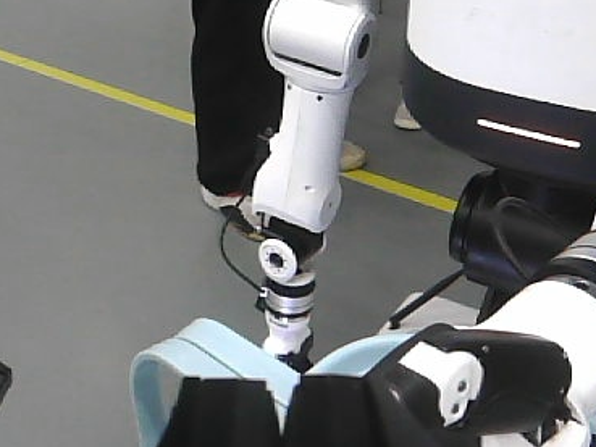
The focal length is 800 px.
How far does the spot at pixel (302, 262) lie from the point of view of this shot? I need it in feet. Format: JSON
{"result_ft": 2.9}
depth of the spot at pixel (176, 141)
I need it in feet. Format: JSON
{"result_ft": 7.2}
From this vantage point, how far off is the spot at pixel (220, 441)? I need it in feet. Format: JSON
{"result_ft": 0.3}
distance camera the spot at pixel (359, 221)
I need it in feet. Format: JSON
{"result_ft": 6.2}
